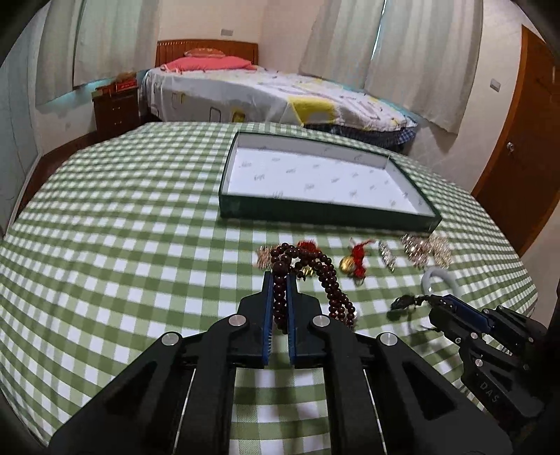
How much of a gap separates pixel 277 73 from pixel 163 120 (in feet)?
4.009

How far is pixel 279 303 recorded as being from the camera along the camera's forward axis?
116 mm

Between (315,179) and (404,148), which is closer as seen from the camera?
(315,179)

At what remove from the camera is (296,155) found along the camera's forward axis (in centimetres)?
39.7

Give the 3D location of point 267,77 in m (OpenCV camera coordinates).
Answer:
(-0.080, -0.938, 1.129)

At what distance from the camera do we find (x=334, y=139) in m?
0.584

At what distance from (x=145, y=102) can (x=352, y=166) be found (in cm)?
228.7

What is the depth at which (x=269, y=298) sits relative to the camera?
3.49 inches

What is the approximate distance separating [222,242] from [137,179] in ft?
0.615

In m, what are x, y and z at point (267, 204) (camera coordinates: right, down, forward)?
(-0.013, -0.023, 0.230)

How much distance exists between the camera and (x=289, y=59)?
197.7 cm

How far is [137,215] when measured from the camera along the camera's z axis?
8.73 inches

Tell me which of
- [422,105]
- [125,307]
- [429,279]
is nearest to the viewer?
[125,307]

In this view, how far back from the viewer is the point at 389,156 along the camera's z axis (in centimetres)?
41.7

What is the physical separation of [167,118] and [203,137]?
1.198 meters

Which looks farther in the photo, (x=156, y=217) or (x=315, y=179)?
(x=315, y=179)

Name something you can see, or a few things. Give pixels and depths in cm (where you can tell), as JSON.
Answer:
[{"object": "dark red bead strand", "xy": [328, 279]}, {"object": "empty green tray", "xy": [325, 210], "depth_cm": 24.2}]

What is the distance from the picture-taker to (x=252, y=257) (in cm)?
21.0
